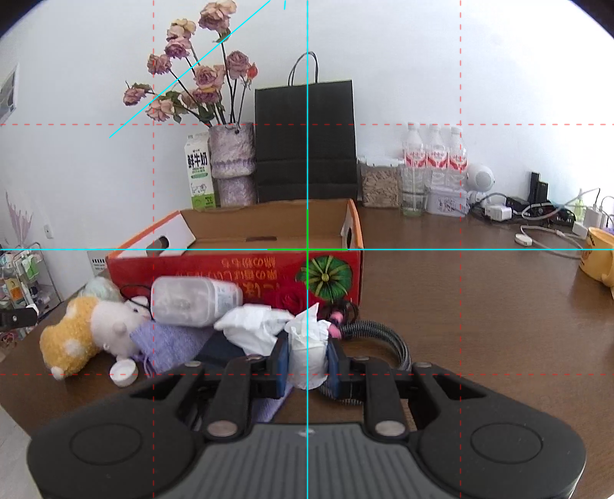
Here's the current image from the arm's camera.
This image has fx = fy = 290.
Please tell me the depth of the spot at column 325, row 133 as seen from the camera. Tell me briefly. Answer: Roughly 64.2 cm from the viewpoint.
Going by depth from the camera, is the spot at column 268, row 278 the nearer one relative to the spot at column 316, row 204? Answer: yes
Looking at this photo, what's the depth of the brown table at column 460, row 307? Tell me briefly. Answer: Looks like 30.7 cm.
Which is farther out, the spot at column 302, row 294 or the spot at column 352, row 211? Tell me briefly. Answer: Looks like the spot at column 352, row 211.
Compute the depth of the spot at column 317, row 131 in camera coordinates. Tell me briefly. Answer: The camera is 64.3 cm from the spot at column 317, row 131.
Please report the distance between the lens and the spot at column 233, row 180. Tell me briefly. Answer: It's 74.2 cm away.
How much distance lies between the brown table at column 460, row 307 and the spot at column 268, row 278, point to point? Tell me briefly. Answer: Straight line: 22.8 cm.
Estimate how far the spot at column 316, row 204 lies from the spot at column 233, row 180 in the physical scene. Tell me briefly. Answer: I get 36.0 cm.
